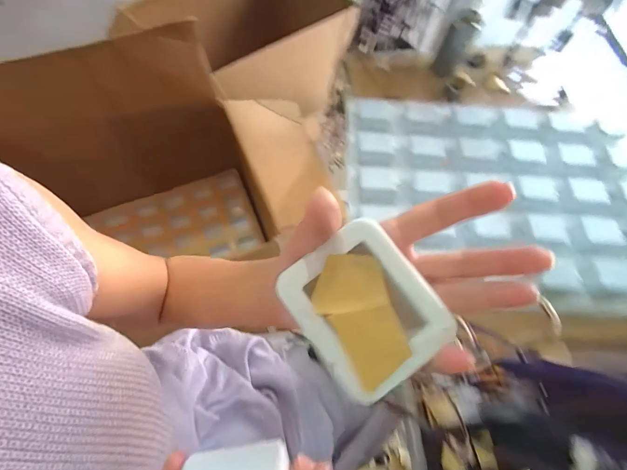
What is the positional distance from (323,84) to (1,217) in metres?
0.97

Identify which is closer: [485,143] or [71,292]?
[71,292]

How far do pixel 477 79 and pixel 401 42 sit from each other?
17.3 centimetres

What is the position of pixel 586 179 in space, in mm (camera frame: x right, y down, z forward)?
(435, -88, 520)

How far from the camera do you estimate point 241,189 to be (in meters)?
0.99

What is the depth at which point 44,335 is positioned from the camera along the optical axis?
0.618 ft

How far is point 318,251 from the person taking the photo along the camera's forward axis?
0.17m

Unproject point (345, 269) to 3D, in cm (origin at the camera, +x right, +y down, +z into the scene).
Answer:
(1.7, 1.8, 17.4)

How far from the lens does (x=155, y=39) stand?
2.023 feet

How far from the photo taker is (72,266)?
0.21 metres

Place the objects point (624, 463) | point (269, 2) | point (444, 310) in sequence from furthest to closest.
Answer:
point (269, 2) > point (624, 463) > point (444, 310)

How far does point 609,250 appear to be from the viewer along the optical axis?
484 mm

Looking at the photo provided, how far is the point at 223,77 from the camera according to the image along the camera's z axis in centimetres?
80.8

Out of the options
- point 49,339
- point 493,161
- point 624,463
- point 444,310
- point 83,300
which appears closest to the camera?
point 444,310

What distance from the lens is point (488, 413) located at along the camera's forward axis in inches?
15.52

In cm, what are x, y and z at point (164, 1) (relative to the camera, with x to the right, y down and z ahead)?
(-45.2, -70.9, 99.2)

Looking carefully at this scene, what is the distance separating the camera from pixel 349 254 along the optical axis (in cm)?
17.6

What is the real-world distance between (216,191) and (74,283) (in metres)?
0.80

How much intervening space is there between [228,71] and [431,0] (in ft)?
1.55

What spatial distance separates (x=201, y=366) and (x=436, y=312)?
1.188ft

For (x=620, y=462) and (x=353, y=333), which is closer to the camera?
(x=353, y=333)

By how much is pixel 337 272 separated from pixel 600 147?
2.040 feet

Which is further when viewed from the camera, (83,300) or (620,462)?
(620,462)
